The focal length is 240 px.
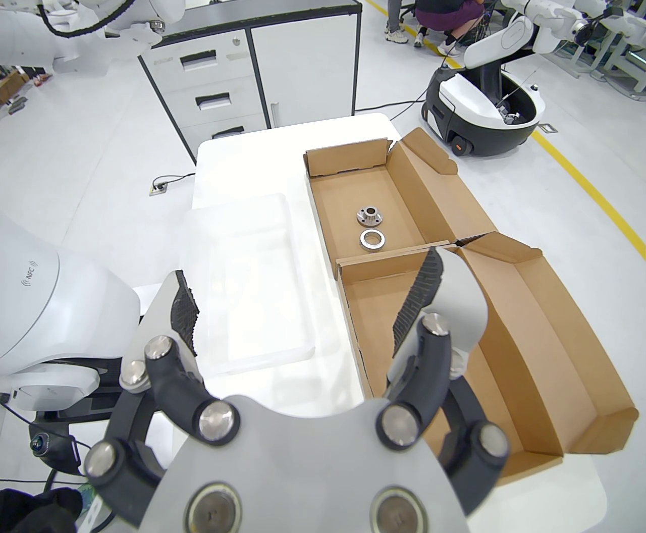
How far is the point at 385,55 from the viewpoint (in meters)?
2.524

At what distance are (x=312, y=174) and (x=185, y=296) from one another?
1.838ft

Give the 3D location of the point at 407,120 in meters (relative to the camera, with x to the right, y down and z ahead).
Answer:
(0.760, -1.077, 1.875)

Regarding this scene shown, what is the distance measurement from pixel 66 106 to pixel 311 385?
3.789 meters

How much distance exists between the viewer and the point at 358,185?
0.598 metres

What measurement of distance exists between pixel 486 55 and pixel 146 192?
230.6 centimetres

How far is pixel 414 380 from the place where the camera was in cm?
6.5

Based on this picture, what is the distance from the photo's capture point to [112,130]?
206.3 centimetres

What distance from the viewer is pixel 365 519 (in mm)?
45

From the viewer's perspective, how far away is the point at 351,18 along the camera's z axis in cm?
75.3

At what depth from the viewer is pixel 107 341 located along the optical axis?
1.365ft

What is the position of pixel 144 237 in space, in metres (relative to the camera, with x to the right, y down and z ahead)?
(-0.981, -0.114, 1.433)

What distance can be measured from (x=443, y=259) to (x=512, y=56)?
76.82 inches

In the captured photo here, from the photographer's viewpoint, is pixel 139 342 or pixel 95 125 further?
pixel 95 125

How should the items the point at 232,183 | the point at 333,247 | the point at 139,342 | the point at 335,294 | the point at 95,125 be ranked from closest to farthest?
the point at 139,342
the point at 335,294
the point at 333,247
the point at 232,183
the point at 95,125

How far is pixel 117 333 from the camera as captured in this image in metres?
0.443

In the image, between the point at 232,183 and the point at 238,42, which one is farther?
the point at 238,42

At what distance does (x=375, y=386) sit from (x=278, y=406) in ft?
0.493

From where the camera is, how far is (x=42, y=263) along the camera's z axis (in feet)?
1.134

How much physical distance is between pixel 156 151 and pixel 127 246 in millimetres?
888

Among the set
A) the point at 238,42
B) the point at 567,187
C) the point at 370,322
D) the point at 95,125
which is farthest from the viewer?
the point at 95,125

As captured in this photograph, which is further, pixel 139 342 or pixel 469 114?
pixel 469 114

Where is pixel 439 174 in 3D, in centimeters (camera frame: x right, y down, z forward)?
(37.1, -23.9, 68.7)
